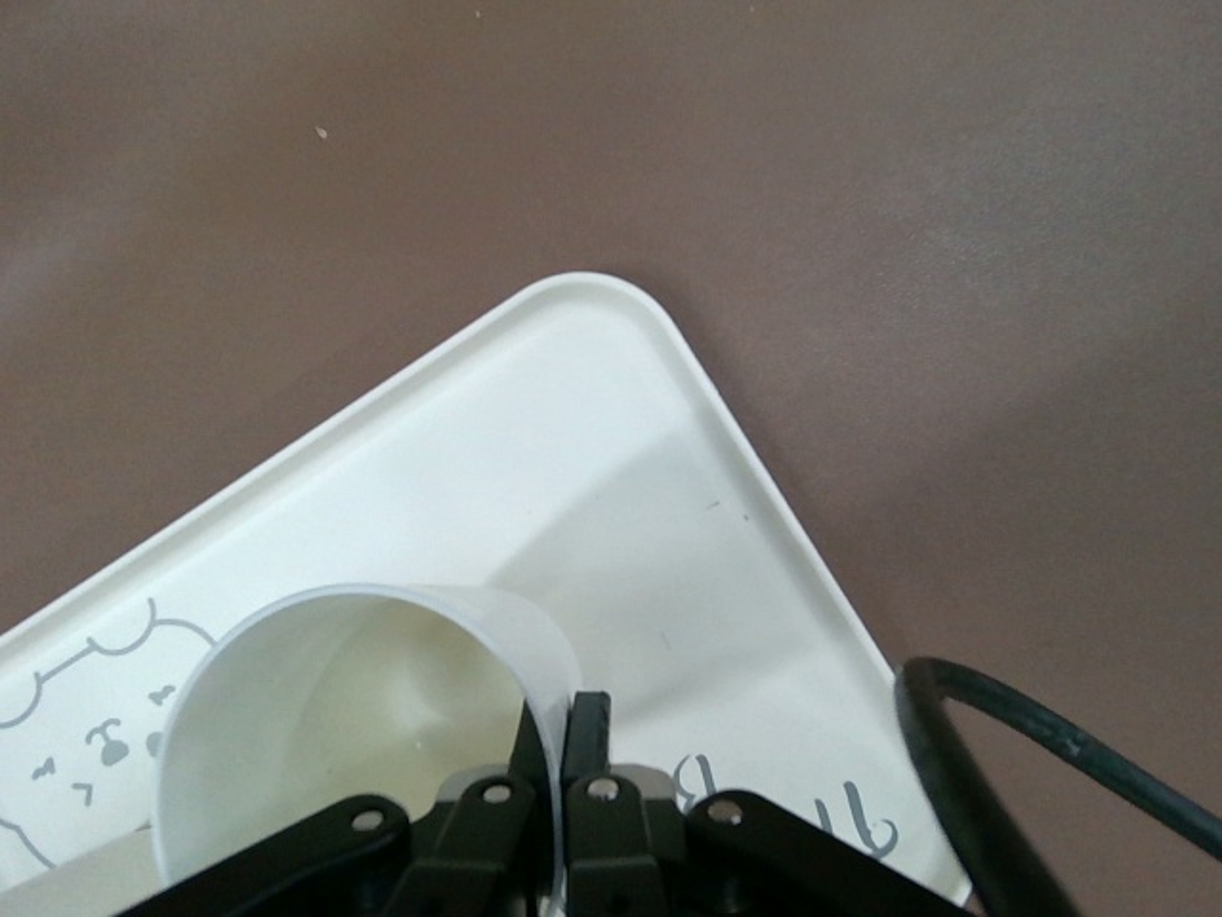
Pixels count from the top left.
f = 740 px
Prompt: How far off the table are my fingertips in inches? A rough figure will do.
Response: 3

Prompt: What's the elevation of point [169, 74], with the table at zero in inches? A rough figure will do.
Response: 0

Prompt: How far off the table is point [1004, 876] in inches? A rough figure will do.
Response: 1

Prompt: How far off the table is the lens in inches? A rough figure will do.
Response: 9

